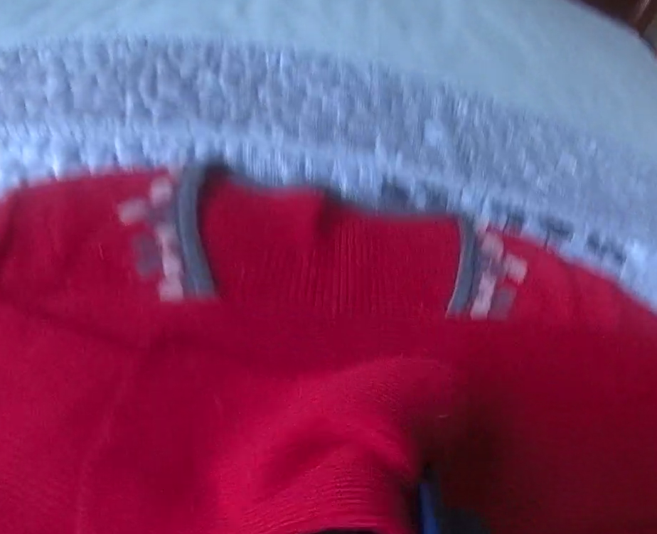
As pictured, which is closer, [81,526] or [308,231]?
[81,526]

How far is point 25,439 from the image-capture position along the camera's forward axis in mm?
119

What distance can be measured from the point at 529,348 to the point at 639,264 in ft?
0.531

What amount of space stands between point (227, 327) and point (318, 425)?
0.251ft

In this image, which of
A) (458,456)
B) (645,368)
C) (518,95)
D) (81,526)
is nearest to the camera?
(81,526)

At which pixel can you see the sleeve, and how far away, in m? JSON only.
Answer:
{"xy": [275, 471], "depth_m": 0.103}

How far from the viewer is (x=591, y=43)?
0.710 metres

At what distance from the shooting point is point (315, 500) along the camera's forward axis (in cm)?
8.6

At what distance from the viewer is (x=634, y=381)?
184 millimetres

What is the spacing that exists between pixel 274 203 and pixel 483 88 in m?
0.282

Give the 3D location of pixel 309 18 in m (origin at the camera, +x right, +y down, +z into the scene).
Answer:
(-0.029, -0.271, 0.417)

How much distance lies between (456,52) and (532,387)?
40.1cm

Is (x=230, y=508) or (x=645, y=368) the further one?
(x=645, y=368)

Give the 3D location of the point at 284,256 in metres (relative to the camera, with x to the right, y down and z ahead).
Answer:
(-0.021, -0.005, 0.203)

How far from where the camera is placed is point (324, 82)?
0.326 meters

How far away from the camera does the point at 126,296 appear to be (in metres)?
0.170

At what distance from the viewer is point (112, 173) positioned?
214mm

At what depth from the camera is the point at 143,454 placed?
0.124 meters
